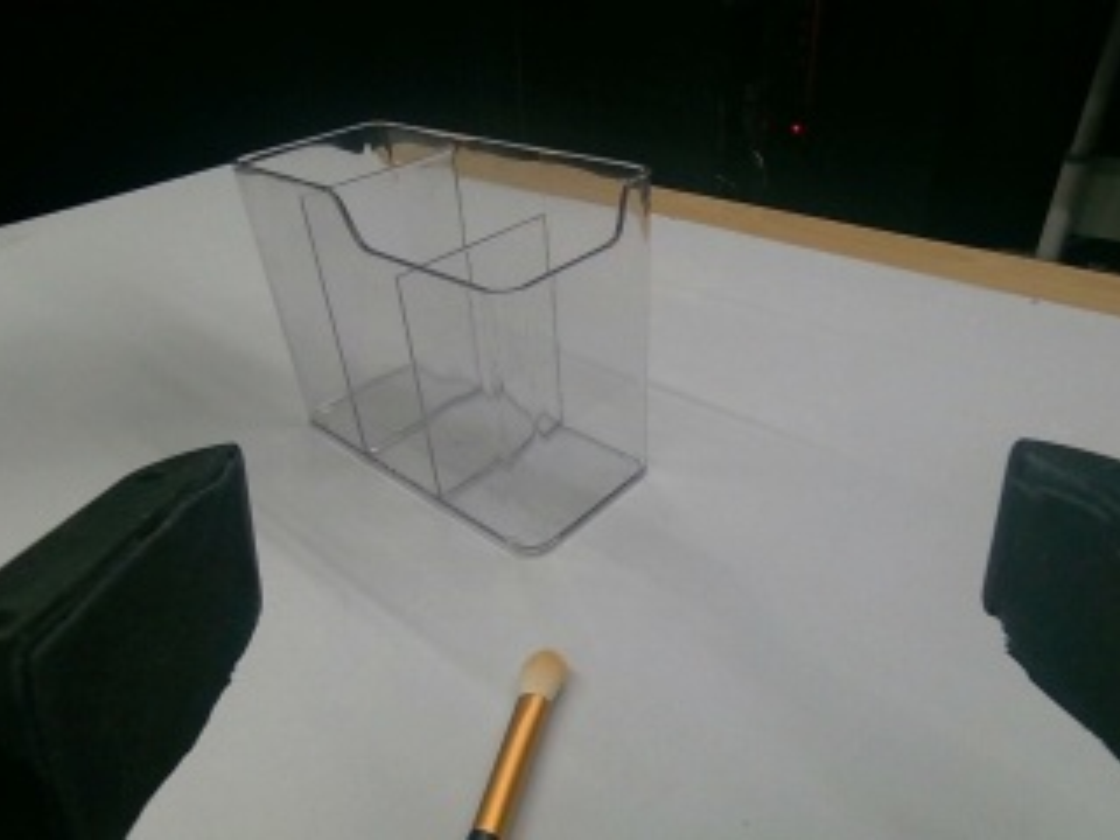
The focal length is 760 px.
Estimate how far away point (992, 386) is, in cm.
29.1
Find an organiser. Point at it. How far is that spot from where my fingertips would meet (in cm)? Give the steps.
Where the fingertips would meet: pixel (611, 464), depth: about 11.2 cm
Organiser: pixel (460, 330), depth: about 19.4 cm
Ahead = object depth - fingertip depth = 19.4 - 11.2 = 8.2 cm
Right of the fingertips: about -3.2 cm
Down from the fingertips: about -2.9 cm
Straight-line distance = sqrt(ahead^2 + right^2 + down^2) = sqrt(8.2^2 + (-3.2)^2 + (-2.9)^2) = 9.3 cm
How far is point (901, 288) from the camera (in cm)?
36.6
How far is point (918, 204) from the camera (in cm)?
161.1
